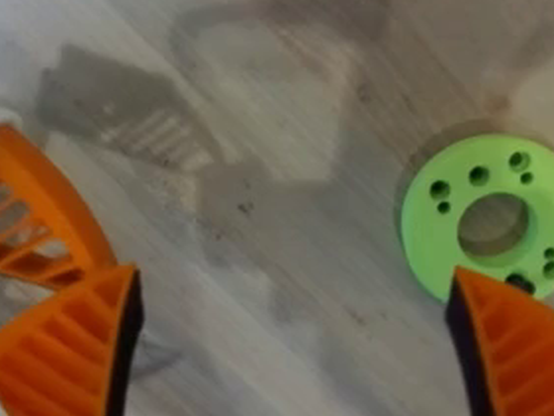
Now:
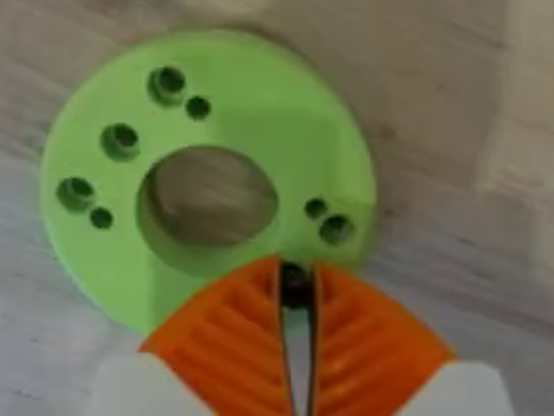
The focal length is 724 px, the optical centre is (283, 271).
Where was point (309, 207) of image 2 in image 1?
[547, 251]
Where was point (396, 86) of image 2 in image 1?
out of view
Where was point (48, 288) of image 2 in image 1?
[366, 235]
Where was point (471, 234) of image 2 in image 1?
out of view
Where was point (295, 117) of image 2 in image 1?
out of view
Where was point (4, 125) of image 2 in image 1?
[405, 141]
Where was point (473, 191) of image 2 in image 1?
out of view
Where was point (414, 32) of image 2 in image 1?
out of view
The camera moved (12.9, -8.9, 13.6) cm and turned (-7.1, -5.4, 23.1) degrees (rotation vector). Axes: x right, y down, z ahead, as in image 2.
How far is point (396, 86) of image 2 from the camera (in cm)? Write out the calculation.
Match in image 1: out of view, so can't triangulate
Depth by eye ≈ 19.4 cm
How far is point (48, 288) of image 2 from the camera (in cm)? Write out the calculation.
Match in image 1: (366, 235)
Lens distortion: small
Corrected for the turn = (366, 235) rotated by (7.1, 5.4, -23.1) degrees = (396, 101)
Shift in x = 396 - 48 = 348 px
Pixels from centre = 396 - 283 = 113 px
Depth = (focal length × move right - pixels from centre × move ahead) / shift = (724 × 12.9 - 113 × 13.6) / 348 = (9339.6 - 1536.8) / 348 = 7802.8 / 348 = 22.4 cm
